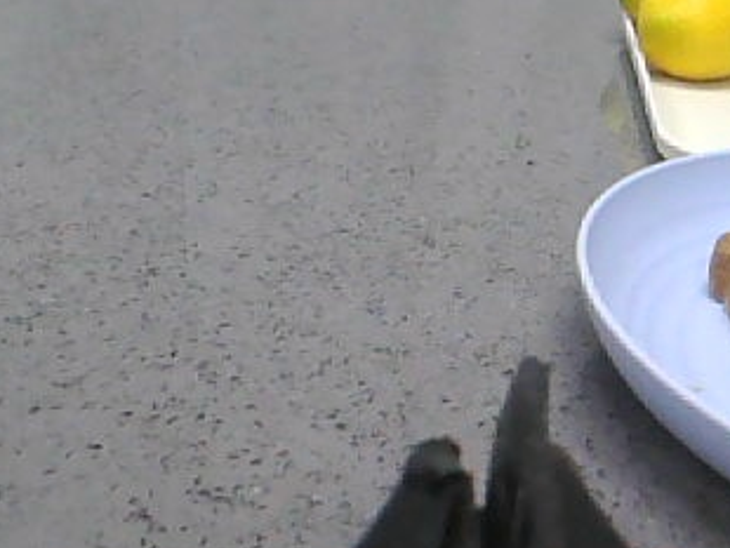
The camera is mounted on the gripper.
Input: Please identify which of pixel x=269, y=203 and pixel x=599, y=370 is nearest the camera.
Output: Pixel x=599, y=370
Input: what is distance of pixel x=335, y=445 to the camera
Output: Roughly 0.269 m
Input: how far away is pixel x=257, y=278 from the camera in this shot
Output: Roughly 0.345 m
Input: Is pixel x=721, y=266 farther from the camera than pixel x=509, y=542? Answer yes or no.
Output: Yes
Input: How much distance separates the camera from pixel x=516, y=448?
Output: Roughly 0.116 m
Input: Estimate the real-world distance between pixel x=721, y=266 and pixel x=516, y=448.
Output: Roughly 0.229 m
